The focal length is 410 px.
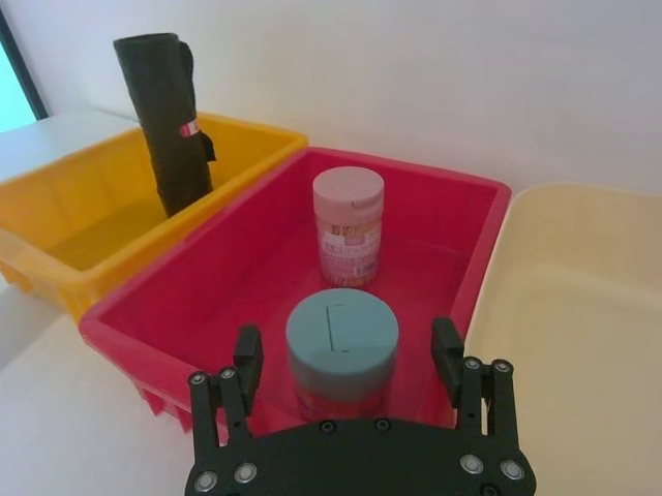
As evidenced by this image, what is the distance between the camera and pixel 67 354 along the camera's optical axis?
0.273m

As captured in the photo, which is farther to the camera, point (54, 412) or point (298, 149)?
point (298, 149)

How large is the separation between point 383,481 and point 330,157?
285 millimetres

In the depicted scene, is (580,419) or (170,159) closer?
(580,419)

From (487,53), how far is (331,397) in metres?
0.304

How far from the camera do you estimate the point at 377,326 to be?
178 mm

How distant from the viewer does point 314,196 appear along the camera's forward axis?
28.0 centimetres

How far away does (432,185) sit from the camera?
0.322 metres

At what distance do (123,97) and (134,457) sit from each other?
1.853 feet

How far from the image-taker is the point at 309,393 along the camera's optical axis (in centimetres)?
17.6

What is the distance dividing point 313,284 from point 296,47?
10.00 inches

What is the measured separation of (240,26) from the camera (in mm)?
435

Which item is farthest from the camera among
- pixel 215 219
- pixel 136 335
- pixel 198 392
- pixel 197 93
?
pixel 197 93

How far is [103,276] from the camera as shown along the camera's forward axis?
0.237 metres

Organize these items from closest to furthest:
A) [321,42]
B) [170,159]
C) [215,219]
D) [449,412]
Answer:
[449,412], [215,219], [170,159], [321,42]

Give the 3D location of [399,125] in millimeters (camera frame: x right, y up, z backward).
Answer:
(67, 123, -406)

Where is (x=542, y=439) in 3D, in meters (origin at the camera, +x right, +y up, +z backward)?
(0.117, -0.107, -0.224)

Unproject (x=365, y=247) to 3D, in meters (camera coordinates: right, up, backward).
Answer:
(0.023, 0.000, -0.290)

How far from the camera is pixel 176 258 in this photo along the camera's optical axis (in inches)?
9.69

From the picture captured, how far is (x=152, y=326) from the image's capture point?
0.792ft

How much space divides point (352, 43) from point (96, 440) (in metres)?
0.373

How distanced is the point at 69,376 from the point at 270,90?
0.343 metres

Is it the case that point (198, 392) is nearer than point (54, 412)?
Yes
